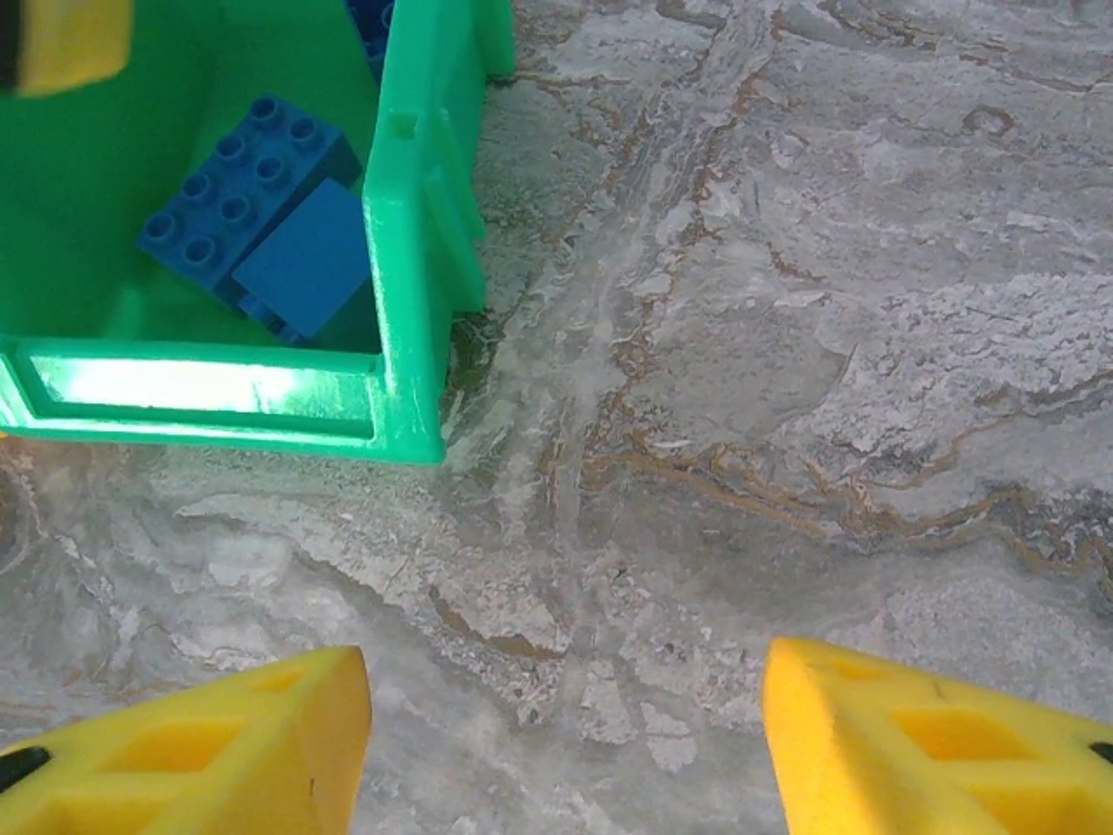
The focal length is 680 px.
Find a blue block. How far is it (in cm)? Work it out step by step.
Location: (280, 152)
Opposite edges: (184, 274), (322, 122)
Size in pixels = sqrt((322 - 184)^2 + (274 - 122)^2) = 205 px
Physical size: about 6.1 cm
Distance = focal length * physical size / size in pixels = 680 * 6.1 / 205 = 20.2 cm
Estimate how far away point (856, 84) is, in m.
0.219
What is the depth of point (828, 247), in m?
0.203
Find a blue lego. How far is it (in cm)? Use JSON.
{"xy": [373, 33], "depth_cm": 22.2}
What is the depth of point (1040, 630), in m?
0.167
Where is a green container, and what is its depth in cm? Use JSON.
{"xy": [117, 352], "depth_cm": 16.3}
